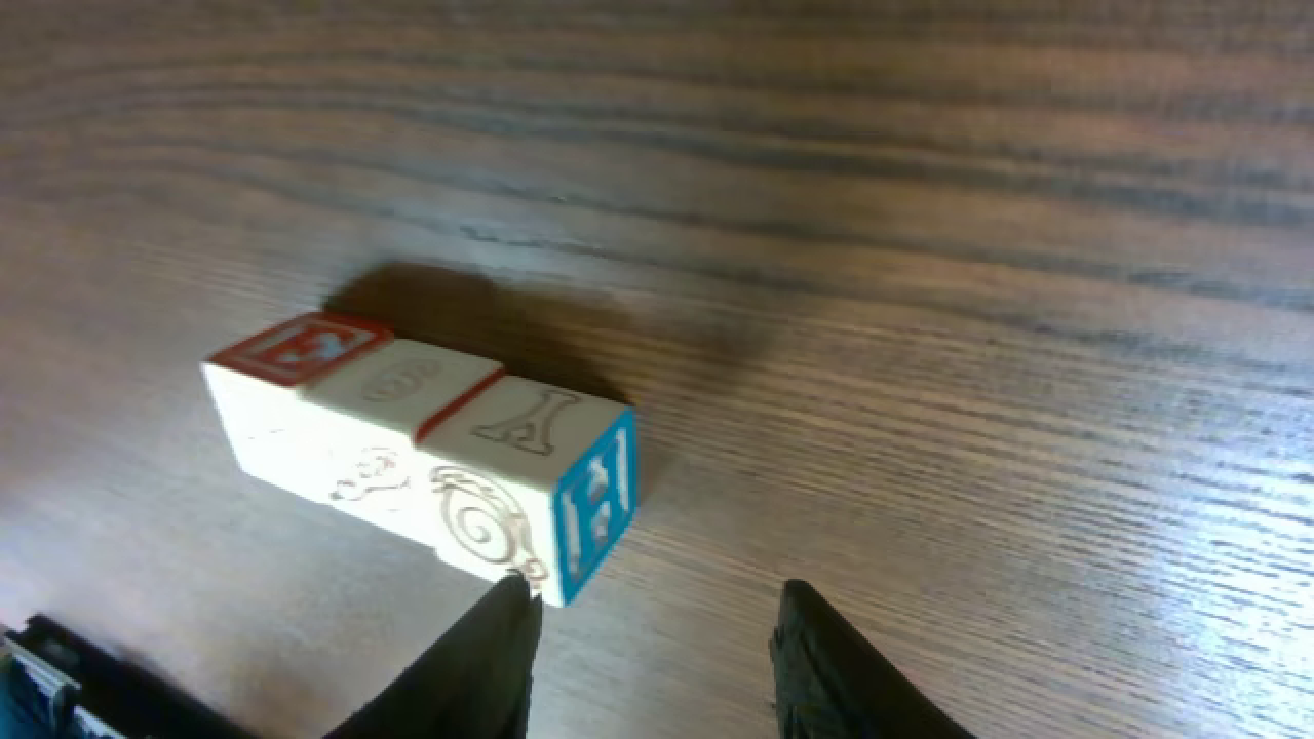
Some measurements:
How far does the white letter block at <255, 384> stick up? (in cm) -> 3.3cm
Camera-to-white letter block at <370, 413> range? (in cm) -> 12.8cm
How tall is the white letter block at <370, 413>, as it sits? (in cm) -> 3.3cm
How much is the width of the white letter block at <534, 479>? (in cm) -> 4.6cm
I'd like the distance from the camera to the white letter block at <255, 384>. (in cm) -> 13.8cm
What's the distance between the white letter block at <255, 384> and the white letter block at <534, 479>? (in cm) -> 6.9cm
